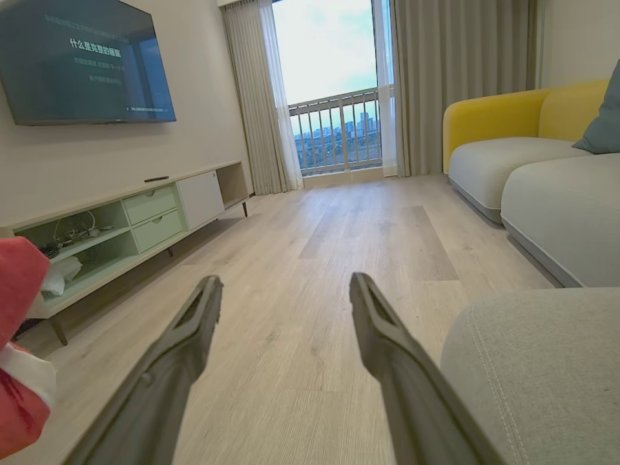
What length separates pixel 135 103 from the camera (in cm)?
191.1

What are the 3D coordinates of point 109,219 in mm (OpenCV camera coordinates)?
(-1006, -65, 1512)

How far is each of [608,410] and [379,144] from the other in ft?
11.760

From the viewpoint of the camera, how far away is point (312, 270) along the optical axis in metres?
1.529

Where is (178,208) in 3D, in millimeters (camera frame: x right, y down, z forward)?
(-807, -147, 1892)

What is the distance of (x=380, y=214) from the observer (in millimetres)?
2269

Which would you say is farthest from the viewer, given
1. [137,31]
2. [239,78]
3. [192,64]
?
[239,78]

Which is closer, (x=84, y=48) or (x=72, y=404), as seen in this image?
(x=72, y=404)

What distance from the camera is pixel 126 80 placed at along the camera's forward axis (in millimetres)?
1846

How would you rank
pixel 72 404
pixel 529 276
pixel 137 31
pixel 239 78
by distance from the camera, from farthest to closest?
pixel 239 78, pixel 137 31, pixel 529 276, pixel 72 404

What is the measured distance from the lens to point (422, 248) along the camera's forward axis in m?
1.580

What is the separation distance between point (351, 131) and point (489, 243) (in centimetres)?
245.8

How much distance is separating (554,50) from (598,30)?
0.571 meters

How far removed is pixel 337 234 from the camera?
197.0 cm

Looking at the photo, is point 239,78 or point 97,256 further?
point 239,78

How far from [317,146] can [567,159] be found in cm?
272.3

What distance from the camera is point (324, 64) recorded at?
343.8 cm

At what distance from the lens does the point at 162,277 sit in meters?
1.743

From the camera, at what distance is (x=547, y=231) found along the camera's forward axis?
110.2 centimetres

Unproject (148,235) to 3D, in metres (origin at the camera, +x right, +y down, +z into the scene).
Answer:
(-0.866, 0.017, 1.635)

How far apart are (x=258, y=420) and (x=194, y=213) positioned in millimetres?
1513

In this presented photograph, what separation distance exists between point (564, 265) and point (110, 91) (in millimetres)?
2232

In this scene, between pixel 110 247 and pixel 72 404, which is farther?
pixel 110 247
